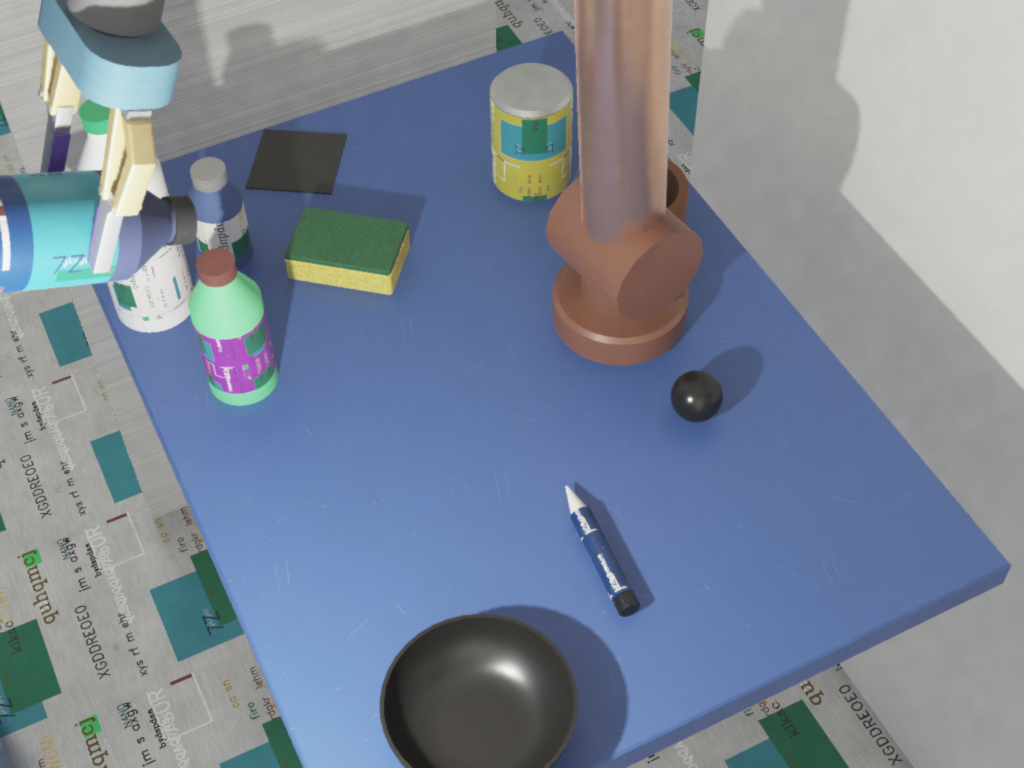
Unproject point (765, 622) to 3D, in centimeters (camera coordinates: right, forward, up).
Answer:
(18.8, 109.6, -17.7)

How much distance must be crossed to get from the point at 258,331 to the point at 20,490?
3.631 ft

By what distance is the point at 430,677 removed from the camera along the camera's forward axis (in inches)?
41.63

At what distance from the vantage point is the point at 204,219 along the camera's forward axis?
1.275 meters

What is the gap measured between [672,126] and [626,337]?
146.6 cm

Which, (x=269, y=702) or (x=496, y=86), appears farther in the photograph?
(x=269, y=702)

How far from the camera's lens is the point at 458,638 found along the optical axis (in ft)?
3.488

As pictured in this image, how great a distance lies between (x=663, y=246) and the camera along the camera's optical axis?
1163 millimetres

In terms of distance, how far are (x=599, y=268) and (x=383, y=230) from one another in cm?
23.2

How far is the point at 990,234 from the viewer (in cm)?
131.4

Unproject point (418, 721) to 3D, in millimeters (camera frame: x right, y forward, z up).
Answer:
(-66, 1040, -238)

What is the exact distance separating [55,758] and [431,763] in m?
1.031

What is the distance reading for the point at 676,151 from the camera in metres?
2.577

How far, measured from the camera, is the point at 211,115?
1.645 metres

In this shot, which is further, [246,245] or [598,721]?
[246,245]

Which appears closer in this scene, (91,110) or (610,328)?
(91,110)

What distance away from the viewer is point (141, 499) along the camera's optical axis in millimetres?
2129
